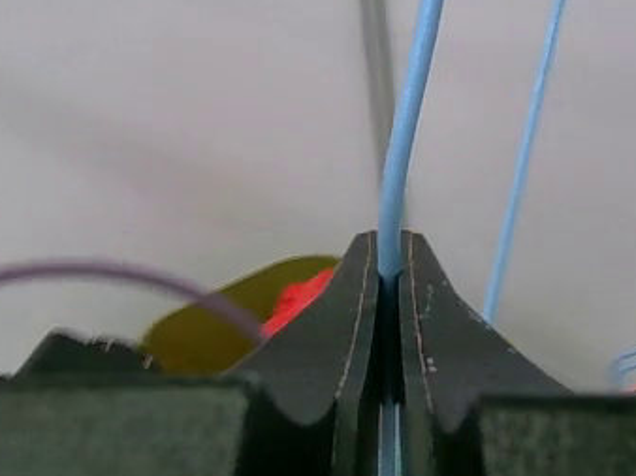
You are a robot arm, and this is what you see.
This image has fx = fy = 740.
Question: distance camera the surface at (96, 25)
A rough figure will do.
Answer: 32 in

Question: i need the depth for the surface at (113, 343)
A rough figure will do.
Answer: 16 in

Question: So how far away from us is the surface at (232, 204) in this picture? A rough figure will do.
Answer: 38 in

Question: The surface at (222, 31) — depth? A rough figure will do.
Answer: 35 in

